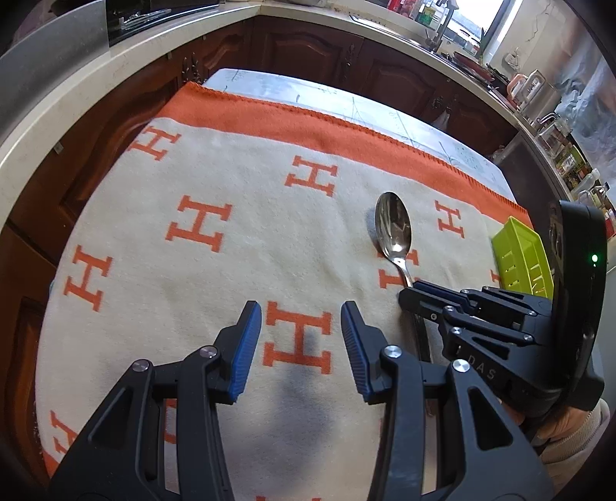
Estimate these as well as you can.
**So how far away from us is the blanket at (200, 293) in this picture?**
14.3 cm

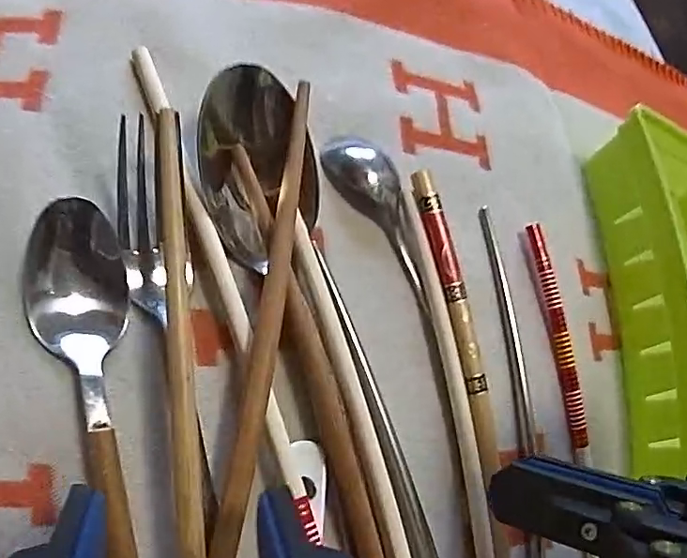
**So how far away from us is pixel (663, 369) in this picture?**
21.8 cm

